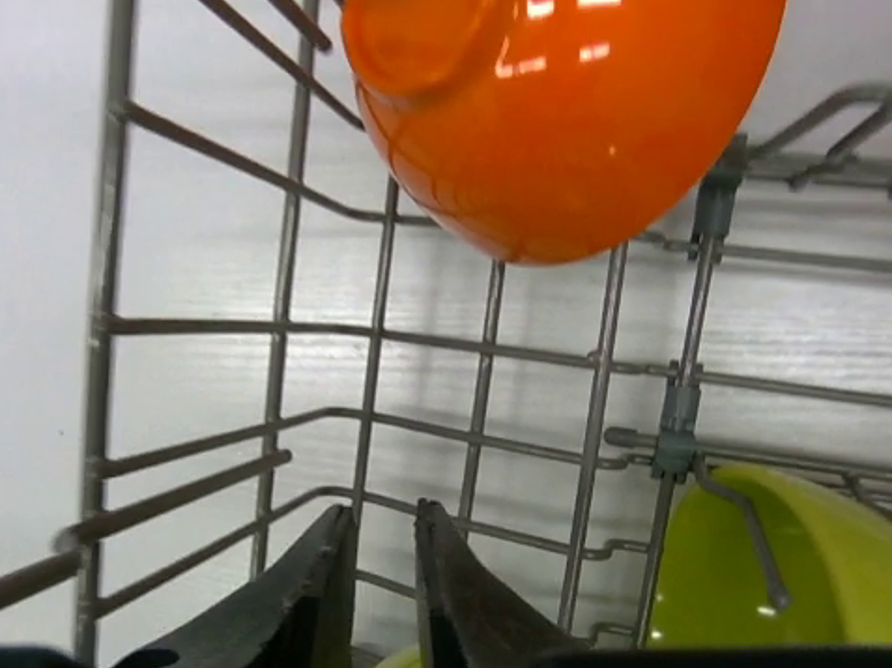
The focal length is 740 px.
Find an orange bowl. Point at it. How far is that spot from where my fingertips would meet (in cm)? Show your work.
Where the fingertips would meet: at (385, 518), depth ≈ 14.9 cm
Orange bowl: at (558, 101), depth ≈ 15.6 cm
Ahead = object depth − fingertip depth = 15.6 − 14.9 = 0.7 cm
Right of the fingertips ≈ 3.6 cm
Down from the fingertips ≈ -8.7 cm
Total distance = √(ahead² + right² + down²) = √(0.7² + 3.6² + (-8.7)²) = 9.4 cm
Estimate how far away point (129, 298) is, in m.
0.312
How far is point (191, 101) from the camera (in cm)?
29.6
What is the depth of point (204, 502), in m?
0.312
